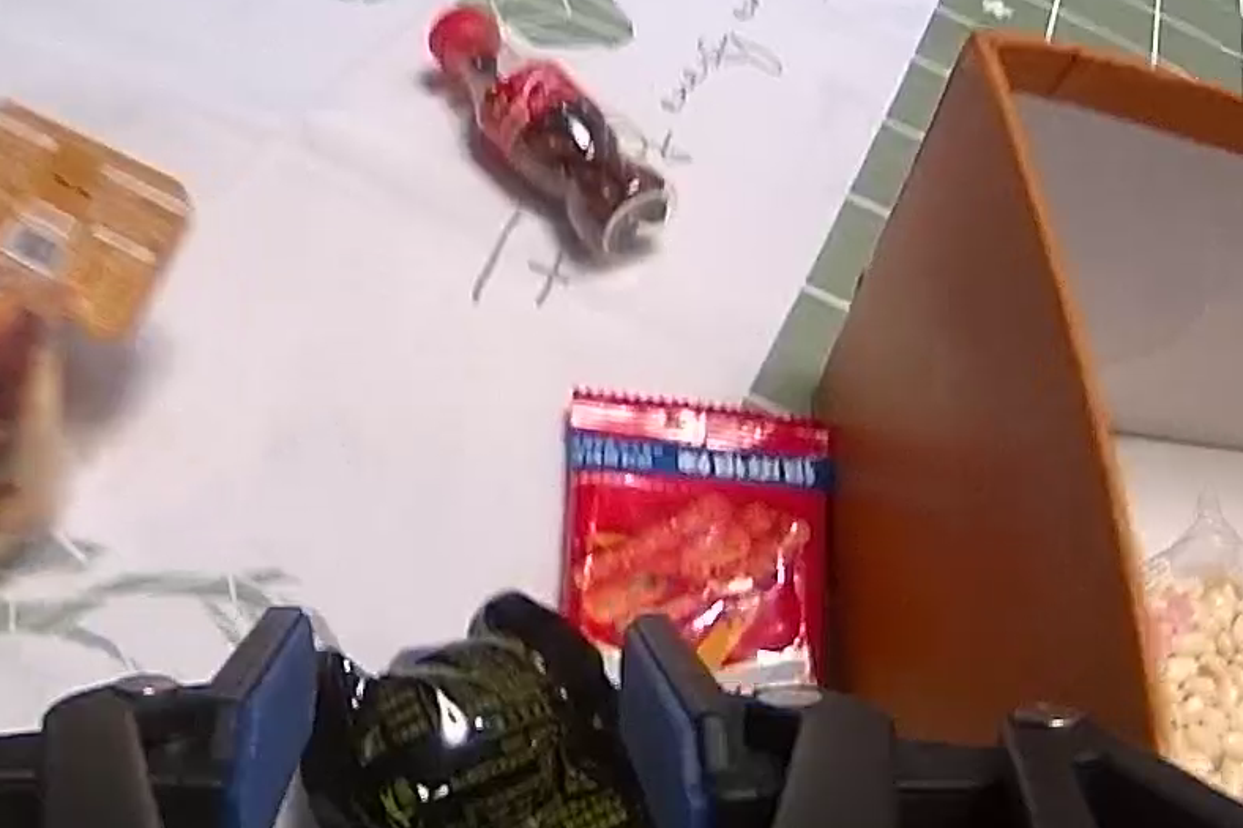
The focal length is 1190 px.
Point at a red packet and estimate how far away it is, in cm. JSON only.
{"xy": [694, 508], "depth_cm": 26.6}
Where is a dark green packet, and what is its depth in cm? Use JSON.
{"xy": [475, 800], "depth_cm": 20.2}
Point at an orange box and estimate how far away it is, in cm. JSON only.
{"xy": [1141, 287], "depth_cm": 25.8}
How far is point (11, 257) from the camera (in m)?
0.252
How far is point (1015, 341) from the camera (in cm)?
18.2
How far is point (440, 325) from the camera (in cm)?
30.9
